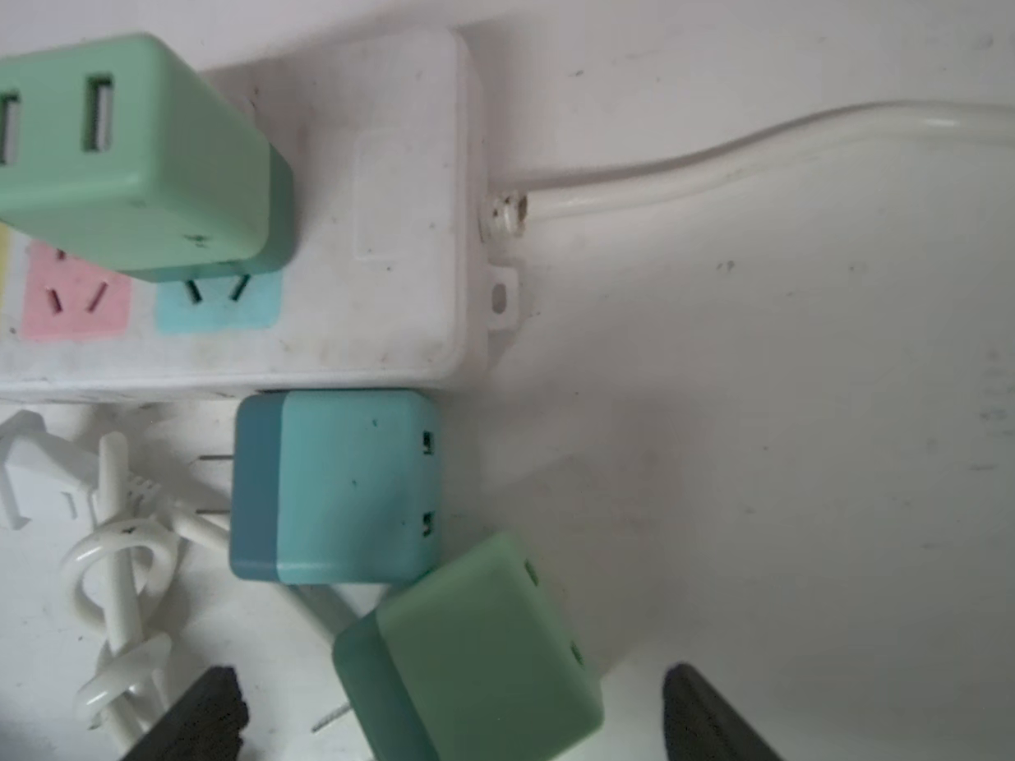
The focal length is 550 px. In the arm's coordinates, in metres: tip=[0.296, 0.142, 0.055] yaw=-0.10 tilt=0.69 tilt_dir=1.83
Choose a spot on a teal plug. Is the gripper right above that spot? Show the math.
Teal plug: at (339, 485)
Going straight down, the gripper lands at: (473, 655)
Offset right in the image ≈ -0.029 m
Offset up in the image ≈ 0.032 m
Image right, in the arm's axes = (cos(yaw), sin(yaw)) = (cos(-0.10), sin(-0.10)) = (0.995, -0.100)
Image up, in the arm's axes = (-sin(yaw), cos(yaw)) = (0.100, 0.995)
Move = offset right × image right + offset up × image up = -0.029 × (0.995, -0.100) + 0.032 × (0.100, 0.995) = (-0.026, 0.035) m
Target = tip + move = (0.296, 0.142) + (-0.026, 0.035) = (0.270, 0.177) m
Length of the move = √((-0.026)² + 0.035²) = 0.044 m
Lined up (within 0.02 m)? 0.044 ≥ 0.02, so no
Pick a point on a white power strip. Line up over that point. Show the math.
White power strip: at (408, 232)
Going straight down, the gripper lands at: (473, 655)
Offset right in the image ≈ -0.011 m
Offset up in the image ≈ 0.084 m
Image right, in the arm's axes = (cos(yaw), sin(yaw)) = (cos(-0.10), sin(-0.10)) = (0.995, -0.100)
Image up, in the arm's axes = (-sin(yaw), cos(yaw)) = (0.100, 0.995)
Move = offset right × image right + offset up × image up = -0.011 × (0.995, -0.100) + 0.084 × (0.100, 0.995) = (-0.003, 0.085) m
Target = tip + move = (0.296, 0.142) + (-0.003, 0.085) = (0.293, 0.227) m
Length of the move = √((-0.003)² + 0.085²) = 0.085 m
Lined up to begin with (within 0.02 m)? 0.085 ≥ 0.02, so no
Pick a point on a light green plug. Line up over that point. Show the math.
Light green plug: at (109, 149)
Going straight down, the gripper lands at: (473, 655)
Offset right in the image ≈ -0.047 m
Offset up in the image ≈ 0.084 m
Image right, in the arm's axes = (cos(yaw), sin(yaw)) = (cos(-0.10), sin(-0.10)) = (0.995, -0.100)
Image up, in the arm's axes = (-sin(yaw), cos(yaw)) = (0.100, 0.995)
Move = offset right × image right + offset up × image up = -0.047 × (0.995, -0.100) + 0.084 × (0.100, 0.995) = (-0.038, 0.088) m
Target = tip + move = (0.296, 0.142) + (-0.038, 0.088) = (0.258, 0.230) m
Length of the move = √((-0.038)² + 0.088²) = 0.096 m
Lined up to begin with (within 0.02 m)? 0.096 ≥ 0.02, so no
